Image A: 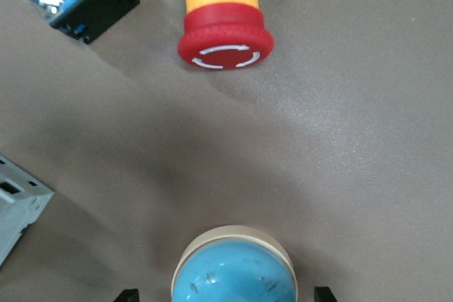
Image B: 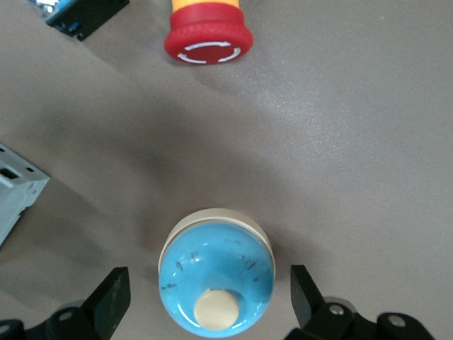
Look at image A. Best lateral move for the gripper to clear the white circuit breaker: right.
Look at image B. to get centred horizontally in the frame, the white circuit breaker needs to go right.
